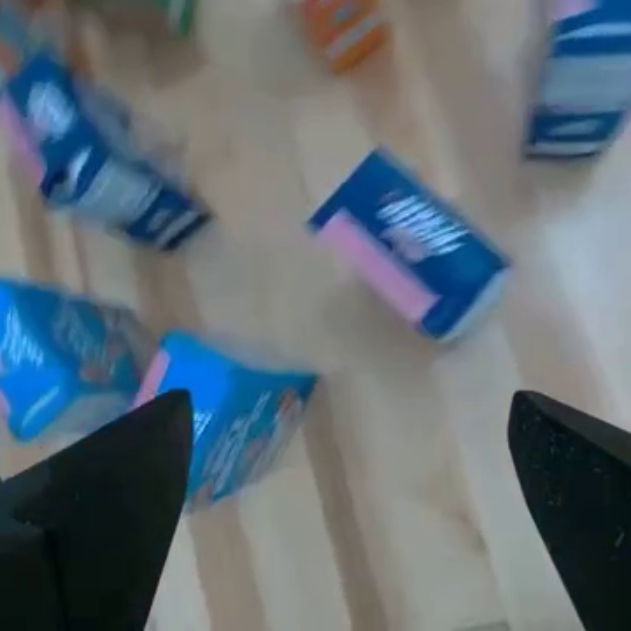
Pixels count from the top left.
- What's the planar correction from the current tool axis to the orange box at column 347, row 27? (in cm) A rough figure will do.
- Right 2 centimetres, up 10 centimetres.
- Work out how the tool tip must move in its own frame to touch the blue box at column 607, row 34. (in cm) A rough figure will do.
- Right 10 centimetres, up 8 centimetres, forward 13 centimetres.
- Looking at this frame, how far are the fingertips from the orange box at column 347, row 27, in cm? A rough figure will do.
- 28 centimetres.
